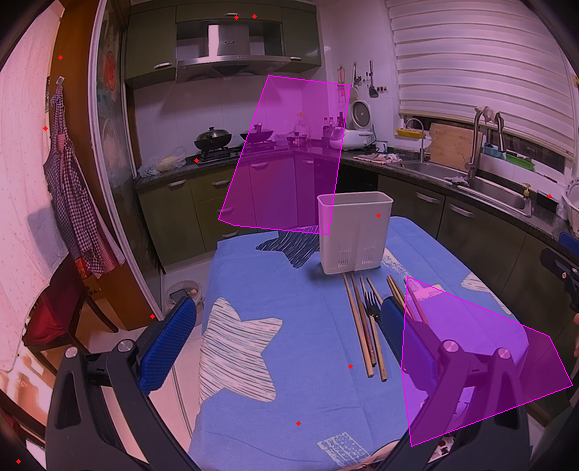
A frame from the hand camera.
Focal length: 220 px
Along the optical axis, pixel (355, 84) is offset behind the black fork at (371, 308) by 119cm.
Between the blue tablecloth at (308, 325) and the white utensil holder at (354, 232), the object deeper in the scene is the white utensil holder.
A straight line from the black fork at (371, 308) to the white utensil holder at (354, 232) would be 15cm long.
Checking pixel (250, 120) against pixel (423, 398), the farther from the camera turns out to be pixel (250, 120).
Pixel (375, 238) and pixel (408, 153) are 132cm apart.
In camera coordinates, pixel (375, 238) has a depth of 43cm.
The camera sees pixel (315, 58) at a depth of 161cm.
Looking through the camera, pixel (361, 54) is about 135cm away.
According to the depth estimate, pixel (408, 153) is 137cm from the camera.
